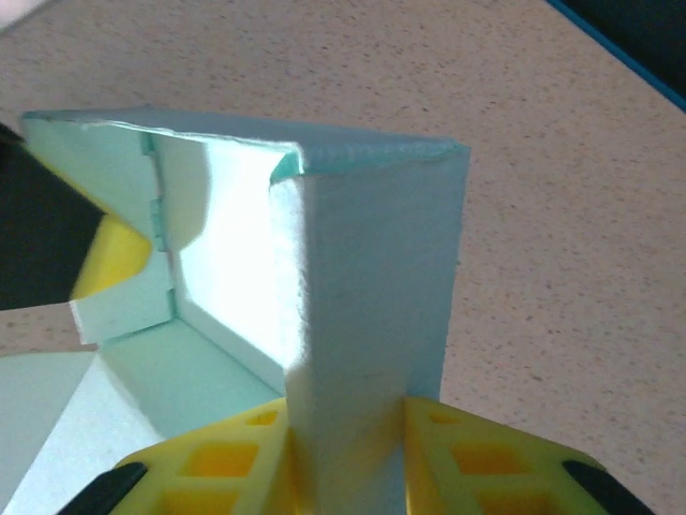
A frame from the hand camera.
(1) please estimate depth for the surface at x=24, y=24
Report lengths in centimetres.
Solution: Somewhere near 34.0 cm.
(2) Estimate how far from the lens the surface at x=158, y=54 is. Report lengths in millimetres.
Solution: The surface at x=158, y=54 sits about 346 mm away.
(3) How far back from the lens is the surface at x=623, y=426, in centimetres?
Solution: About 32.6 cm.
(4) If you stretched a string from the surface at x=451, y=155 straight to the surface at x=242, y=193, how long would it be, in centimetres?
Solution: Approximately 8.7 cm.
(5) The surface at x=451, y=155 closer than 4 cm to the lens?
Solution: No.
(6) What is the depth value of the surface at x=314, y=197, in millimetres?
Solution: Somewhere near 61 mm.
